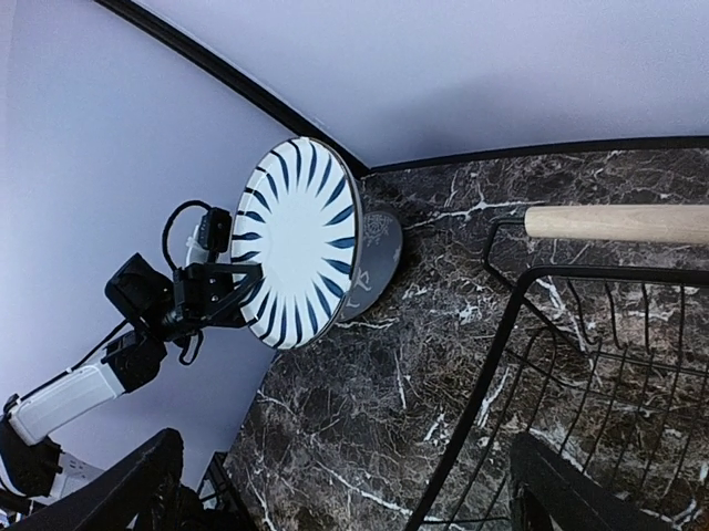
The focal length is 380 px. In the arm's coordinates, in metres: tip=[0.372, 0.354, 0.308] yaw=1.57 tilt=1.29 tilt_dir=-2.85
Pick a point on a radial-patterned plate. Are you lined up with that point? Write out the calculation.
Radial-patterned plate: at (296, 220)
Where the gripper would land, going straight down: (589, 480)
Error right in the picture ≈ -0.131 m
Error up in the picture ≈ 0.248 m
Picture right, in the arm's axes = (cos(yaw), sin(yaw)) = (cos(1.57), sin(1.57)) = (0.001, 1.000)
Picture up, in the arm's axes = (-sin(yaw), cos(yaw)) = (-1.000, 0.001)
Move = error right * picture right + error up * picture up = -0.131 * (0.001, 1.000) + 0.248 * (-1.000, 0.001) = (-0.248, -0.131) m
Target = tip + move = (0.372, 0.354) + (-0.248, -0.131) = (0.124, 0.223) m
Length of the move = sqrt((-0.248)^2 + (-0.131)^2) = 0.280 m
Lined up (within 0.02 m)? 0.280 >= 0.02, so no
